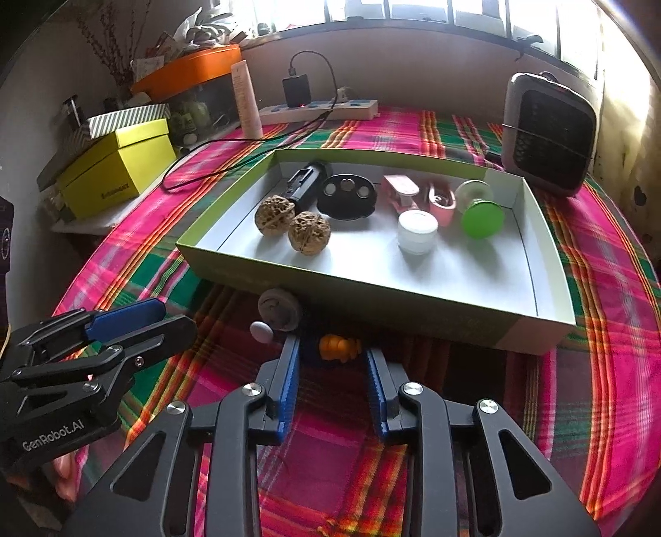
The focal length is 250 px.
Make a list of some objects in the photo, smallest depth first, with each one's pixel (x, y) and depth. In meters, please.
gray round knob: [488, 406]; 0.062 m
gray round knob: [175, 407]; 0.063 m
gray round knob: [412, 388]; 0.077 m
gray round knob: [253, 389]; 0.077 m
orange plastic object: [331, 347]; 0.108 m
white round container: [417, 229]; 0.152 m
walnut: [309, 233]; 0.157 m
pink plastic clip: [400, 191]; 0.171 m
walnut: [273, 217]; 0.174 m
pink plastic clip: [441, 199]; 0.176 m
black oval object: [341, 197]; 0.188 m
white power strip: [354, 109]; 0.368 m

